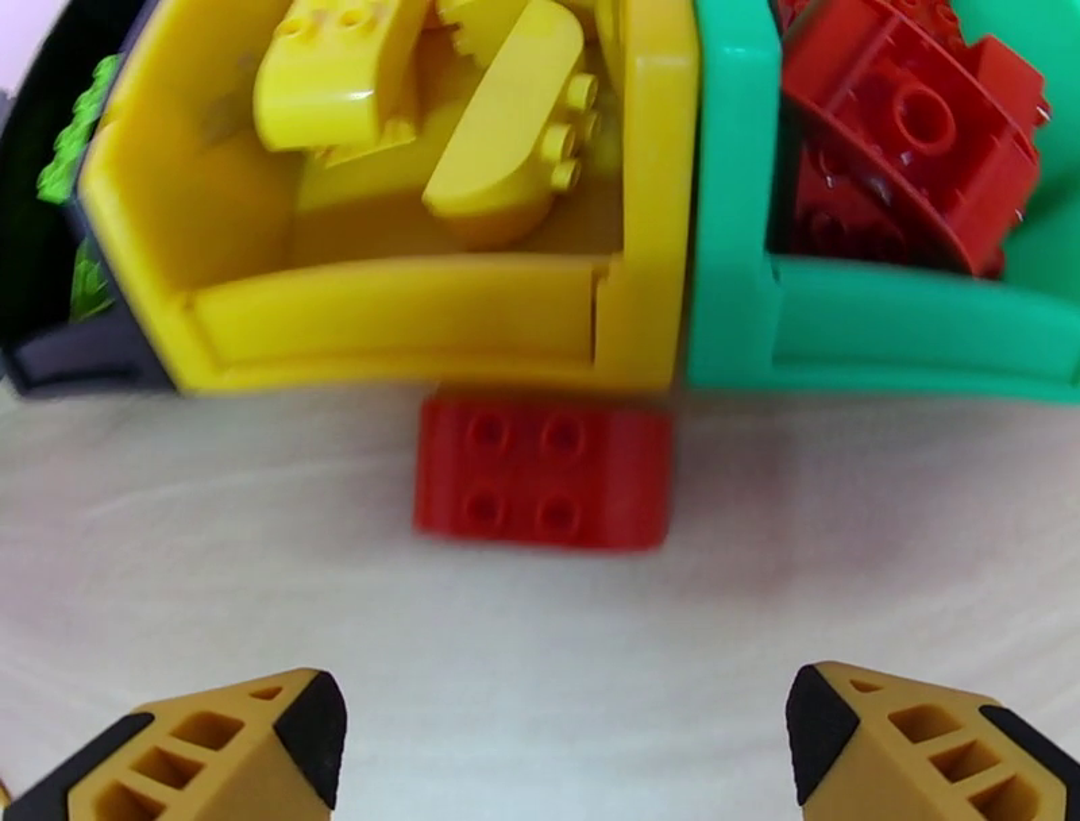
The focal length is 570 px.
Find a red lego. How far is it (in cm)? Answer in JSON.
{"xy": [527, 471], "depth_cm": 12.2}
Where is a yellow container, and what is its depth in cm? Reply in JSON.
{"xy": [234, 212], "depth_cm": 12.2}
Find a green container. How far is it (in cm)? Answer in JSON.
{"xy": [778, 323], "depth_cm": 9.3}
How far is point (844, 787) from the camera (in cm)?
6.5
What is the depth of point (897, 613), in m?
0.126
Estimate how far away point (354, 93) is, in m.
0.104
